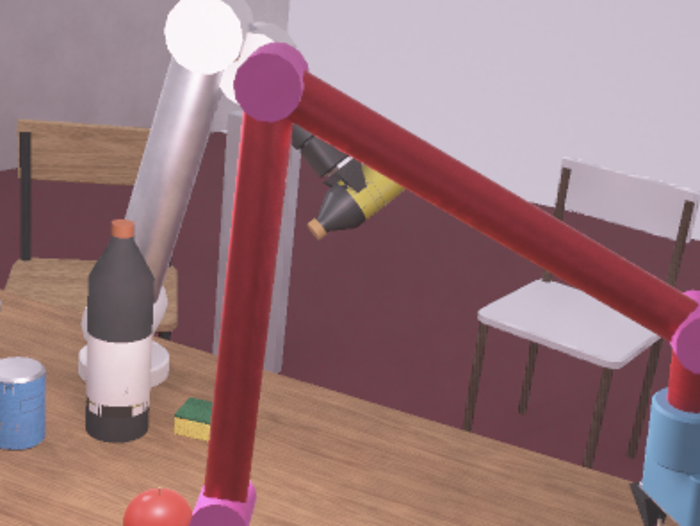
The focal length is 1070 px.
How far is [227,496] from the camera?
1.010 m

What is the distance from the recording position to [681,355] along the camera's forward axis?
35.85 inches

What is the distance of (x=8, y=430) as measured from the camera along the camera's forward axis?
145.2 cm

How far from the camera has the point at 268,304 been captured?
954mm

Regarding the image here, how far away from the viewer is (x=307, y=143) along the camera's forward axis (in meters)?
1.542

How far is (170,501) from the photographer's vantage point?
1.260m

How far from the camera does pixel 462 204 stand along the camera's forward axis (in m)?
0.894

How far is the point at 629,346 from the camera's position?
9.437 feet

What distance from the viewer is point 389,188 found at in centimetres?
156.9
